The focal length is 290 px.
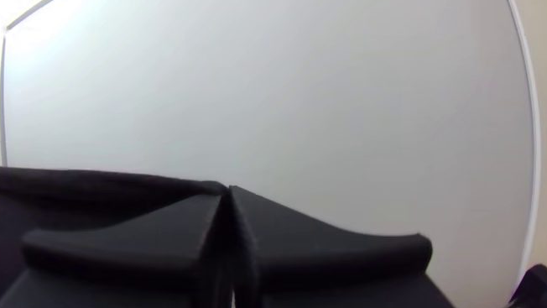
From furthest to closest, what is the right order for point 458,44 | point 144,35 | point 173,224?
1. point 144,35
2. point 458,44
3. point 173,224

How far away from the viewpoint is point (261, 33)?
0.64 metres

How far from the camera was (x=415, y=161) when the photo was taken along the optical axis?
0.61 meters

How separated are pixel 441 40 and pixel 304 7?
1.144ft

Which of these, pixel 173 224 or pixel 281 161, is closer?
pixel 173 224

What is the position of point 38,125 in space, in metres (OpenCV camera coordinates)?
(-0.847, -0.079, 0.787)

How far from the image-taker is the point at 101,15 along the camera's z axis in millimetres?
709

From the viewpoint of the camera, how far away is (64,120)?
0.76 metres

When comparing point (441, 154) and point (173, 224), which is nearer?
point (173, 224)

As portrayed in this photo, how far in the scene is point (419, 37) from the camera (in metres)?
0.58

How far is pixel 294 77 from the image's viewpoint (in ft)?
2.09

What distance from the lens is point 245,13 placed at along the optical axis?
0.64 m

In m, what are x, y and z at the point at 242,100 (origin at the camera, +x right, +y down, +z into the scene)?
(-0.071, -0.125, 0.661)

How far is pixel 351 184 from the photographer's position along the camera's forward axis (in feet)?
2.09

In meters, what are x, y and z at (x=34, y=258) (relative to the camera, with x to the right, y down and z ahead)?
(-0.038, 0.019, 0.033)

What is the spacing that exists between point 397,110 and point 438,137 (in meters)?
0.12

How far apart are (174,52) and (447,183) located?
75.7cm

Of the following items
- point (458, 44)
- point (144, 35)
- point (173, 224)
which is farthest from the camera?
point (144, 35)

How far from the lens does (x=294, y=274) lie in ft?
0.13

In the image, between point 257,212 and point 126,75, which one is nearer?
point 257,212

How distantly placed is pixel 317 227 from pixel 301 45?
62.8cm

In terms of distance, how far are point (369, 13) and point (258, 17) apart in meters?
0.27

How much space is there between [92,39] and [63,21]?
0.21 metres
